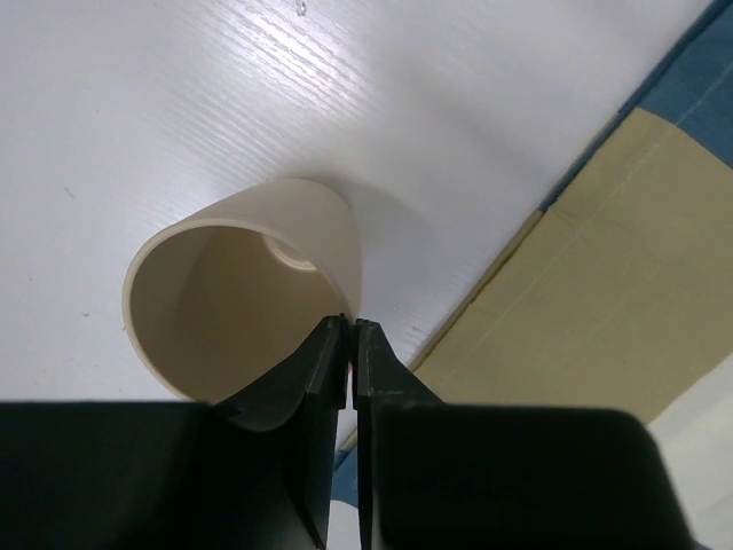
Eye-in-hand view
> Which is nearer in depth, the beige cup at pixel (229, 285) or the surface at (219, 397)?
Closer: the surface at (219, 397)
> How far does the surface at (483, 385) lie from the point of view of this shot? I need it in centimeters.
The surface at (483, 385) sits about 28.0 cm away.
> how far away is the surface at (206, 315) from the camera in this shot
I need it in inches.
Depth: 7.4 in.
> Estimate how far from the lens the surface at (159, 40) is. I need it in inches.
I'd say 8.3 in.
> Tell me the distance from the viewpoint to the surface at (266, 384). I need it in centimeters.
Close to 9.0 cm.
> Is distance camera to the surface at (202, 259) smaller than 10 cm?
no
